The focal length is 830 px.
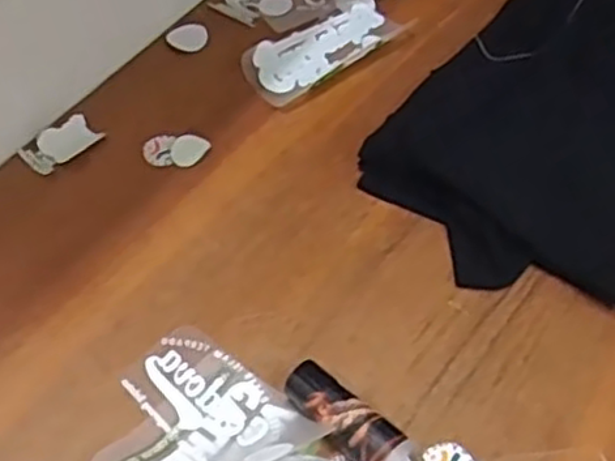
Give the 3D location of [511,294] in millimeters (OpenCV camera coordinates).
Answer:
(231, 72, 954)

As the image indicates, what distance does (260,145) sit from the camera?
113.7 centimetres

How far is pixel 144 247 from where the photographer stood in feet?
3.306

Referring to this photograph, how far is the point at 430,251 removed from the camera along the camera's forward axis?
1.006 m

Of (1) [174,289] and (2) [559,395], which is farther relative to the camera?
(1) [174,289]

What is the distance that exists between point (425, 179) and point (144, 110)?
422mm

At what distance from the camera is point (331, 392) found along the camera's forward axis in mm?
841

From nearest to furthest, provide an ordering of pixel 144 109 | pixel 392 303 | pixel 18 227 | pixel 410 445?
pixel 410 445 → pixel 392 303 → pixel 18 227 → pixel 144 109

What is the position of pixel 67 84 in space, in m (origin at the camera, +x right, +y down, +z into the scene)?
(-0.351, -0.213, 1.205)

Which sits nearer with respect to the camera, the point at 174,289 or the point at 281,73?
the point at 174,289

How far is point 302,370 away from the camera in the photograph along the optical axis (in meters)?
0.856

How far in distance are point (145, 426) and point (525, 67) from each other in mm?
677

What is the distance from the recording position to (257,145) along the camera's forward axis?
113.9 centimetres

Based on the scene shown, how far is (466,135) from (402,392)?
341mm

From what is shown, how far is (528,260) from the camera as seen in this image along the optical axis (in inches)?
38.16

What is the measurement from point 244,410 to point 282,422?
4.6cm

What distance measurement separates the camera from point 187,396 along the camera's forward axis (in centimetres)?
87.9

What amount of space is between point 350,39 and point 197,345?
0.580 m

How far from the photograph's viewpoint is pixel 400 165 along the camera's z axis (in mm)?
1035

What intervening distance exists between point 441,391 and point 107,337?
14.44 inches

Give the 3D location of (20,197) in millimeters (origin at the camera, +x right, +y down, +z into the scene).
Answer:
(-378, -43, 1087)

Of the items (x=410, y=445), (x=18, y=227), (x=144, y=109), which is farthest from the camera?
(x=144, y=109)
